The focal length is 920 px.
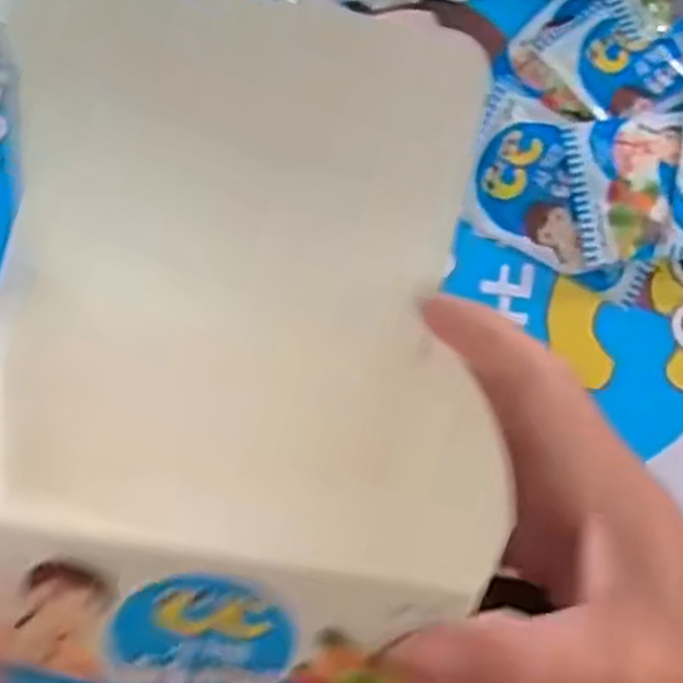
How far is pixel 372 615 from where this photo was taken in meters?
0.26

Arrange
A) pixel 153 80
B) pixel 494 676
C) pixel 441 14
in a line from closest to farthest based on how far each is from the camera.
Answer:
pixel 494 676
pixel 153 80
pixel 441 14

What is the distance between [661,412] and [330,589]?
0.20m

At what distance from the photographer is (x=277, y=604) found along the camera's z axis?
261 mm

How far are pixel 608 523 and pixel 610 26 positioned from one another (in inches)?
10.10

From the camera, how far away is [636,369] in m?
0.40

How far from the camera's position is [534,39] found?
436 millimetres

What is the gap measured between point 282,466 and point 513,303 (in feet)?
0.45

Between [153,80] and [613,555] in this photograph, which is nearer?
[613,555]

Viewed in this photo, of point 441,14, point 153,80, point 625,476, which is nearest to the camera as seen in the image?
point 625,476

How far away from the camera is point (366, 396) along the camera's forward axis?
0.34m

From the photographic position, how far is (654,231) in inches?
15.71

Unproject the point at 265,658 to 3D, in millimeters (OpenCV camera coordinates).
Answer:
(-22, 90, 267)

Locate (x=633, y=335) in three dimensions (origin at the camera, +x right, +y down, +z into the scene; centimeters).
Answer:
(12.9, -0.3, 40.4)

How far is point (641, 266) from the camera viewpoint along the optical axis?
15.99 inches

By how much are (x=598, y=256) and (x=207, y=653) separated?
237 mm

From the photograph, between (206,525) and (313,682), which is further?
(206,525)

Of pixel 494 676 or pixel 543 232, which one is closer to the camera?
pixel 494 676

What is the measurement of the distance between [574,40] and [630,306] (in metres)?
0.13

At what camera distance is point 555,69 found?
425mm

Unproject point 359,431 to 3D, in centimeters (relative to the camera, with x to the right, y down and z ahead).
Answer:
(0.6, 3.3, 33.9)

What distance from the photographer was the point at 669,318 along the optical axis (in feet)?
1.33

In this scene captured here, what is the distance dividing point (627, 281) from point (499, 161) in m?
0.08
